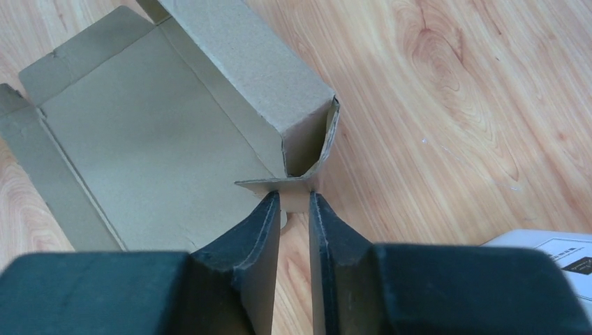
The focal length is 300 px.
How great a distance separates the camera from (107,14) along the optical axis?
10.96 inches

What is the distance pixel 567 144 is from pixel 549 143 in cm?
1.5

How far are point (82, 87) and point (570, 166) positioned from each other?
1.388 feet

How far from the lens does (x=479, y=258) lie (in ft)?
0.110

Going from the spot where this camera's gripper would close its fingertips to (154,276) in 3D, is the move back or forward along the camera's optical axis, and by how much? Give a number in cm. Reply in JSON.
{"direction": "back", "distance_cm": 11.7}

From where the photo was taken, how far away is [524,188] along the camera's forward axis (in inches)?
9.50

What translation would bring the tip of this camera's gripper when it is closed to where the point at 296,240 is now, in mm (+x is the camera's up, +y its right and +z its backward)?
(-42, 9, -92)

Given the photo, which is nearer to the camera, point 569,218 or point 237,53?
point 237,53

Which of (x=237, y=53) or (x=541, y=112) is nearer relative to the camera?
(x=237, y=53)

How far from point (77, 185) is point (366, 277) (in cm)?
29.0

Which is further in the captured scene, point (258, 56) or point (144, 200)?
point (144, 200)

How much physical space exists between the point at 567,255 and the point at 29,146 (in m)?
0.396

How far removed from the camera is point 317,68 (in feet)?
0.864

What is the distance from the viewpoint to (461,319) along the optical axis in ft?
0.097

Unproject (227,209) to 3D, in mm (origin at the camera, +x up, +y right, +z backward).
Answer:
(-36, -53, -246)

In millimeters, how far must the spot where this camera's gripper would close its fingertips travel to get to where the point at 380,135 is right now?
137

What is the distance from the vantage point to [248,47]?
5.58 inches

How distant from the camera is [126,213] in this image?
248 mm

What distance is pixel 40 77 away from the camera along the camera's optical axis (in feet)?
0.886

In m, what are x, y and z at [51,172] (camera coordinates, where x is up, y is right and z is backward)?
(-0.005, -0.209, -0.256)

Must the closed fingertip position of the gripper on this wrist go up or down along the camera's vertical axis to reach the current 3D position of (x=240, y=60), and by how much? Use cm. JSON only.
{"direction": "up", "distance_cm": 6.7}

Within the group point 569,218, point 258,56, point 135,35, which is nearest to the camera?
point 258,56

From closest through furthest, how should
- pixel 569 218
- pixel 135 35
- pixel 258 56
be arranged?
1. pixel 258 56
2. pixel 569 218
3. pixel 135 35

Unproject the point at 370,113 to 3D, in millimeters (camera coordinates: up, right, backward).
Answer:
(45, 66, -255)

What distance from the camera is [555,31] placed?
0.261 m

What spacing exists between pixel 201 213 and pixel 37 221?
0.140 metres

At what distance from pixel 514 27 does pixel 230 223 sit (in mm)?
301
